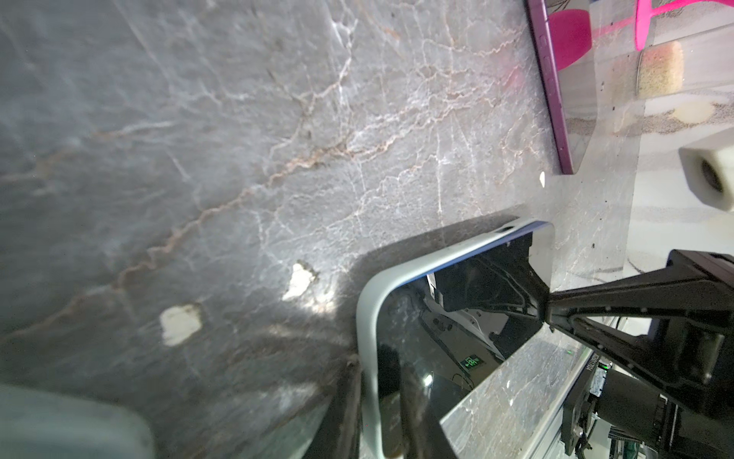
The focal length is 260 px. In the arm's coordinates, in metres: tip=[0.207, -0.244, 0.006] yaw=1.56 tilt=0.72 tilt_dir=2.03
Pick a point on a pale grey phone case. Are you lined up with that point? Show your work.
Pale grey phone case: at (369, 301)
Where the gripper would land if lowered straight down: (373, 374)
Gap right in the image ≈ -0.002 m
Gap up in the image ≈ 0.027 m
Image right, in the arm's axes = (cos(yaw), sin(yaw)) = (cos(1.56), sin(1.56)) = (0.011, 1.000)
Image up, in the arm's axes = (-sin(yaw), cos(yaw)) = (-1.000, 0.011)
Move = gap right × image right + gap up × image up = -0.002 × (0.011, 1.000) + 0.027 × (-1.000, 0.011) = (-0.027, -0.002) m
Goal = tip + move = (0.207, -0.244) + (-0.027, -0.002) = (0.180, -0.246) m
Length of the move = √((-0.027)² + (-0.002)²) = 0.027 m
Lined up (within 0.02 m)? 0.027 ≥ 0.02, so no
